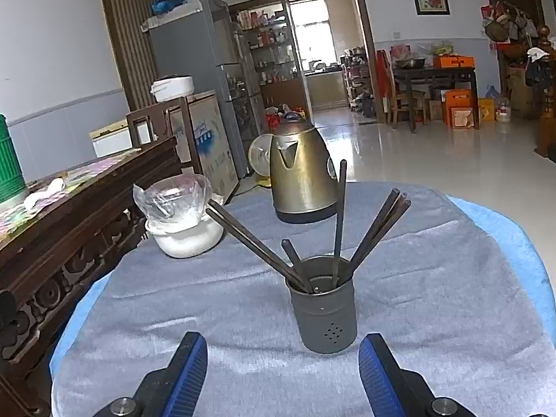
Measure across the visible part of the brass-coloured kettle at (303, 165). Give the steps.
Physical size ≈ 22.4 cm
Edge pixels: (298, 119), (310, 222)
Size in pixels = √((310 − 298)² + (222 − 119)²) = 104 px
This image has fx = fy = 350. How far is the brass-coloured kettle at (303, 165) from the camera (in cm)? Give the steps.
Distance = focal length × physical size ÷ size in pixels = 350 × 22.4 ÷ 104 = 75.4 cm
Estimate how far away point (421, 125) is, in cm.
382.6
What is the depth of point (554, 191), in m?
1.825
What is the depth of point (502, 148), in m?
2.720
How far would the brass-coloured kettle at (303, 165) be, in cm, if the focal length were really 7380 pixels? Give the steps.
Distance = focal length × physical size ÷ size in pixels = 7380 × 22.4 ÷ 104 = 1589.5 cm
